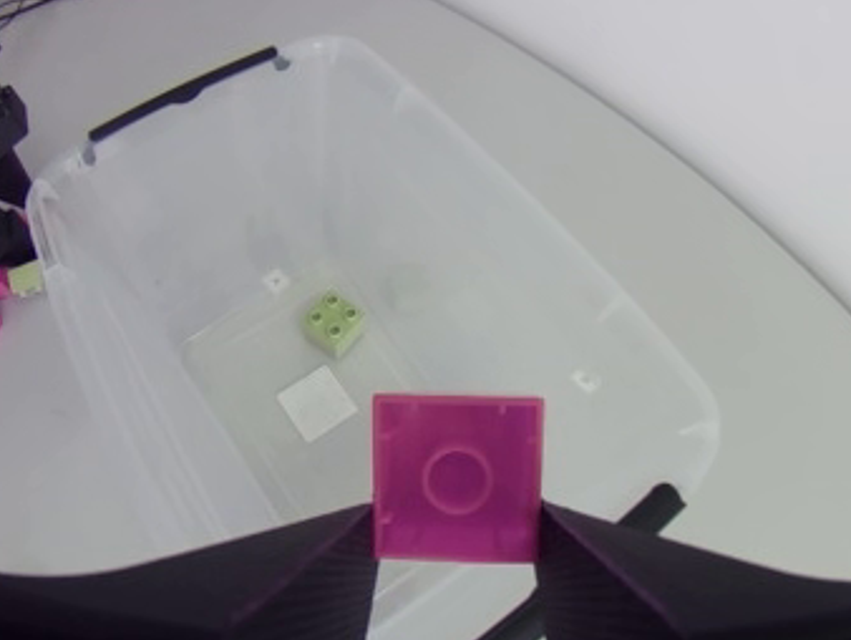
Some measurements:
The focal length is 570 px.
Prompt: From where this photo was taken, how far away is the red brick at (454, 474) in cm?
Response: 10.1

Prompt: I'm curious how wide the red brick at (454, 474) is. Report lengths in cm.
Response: 3.0

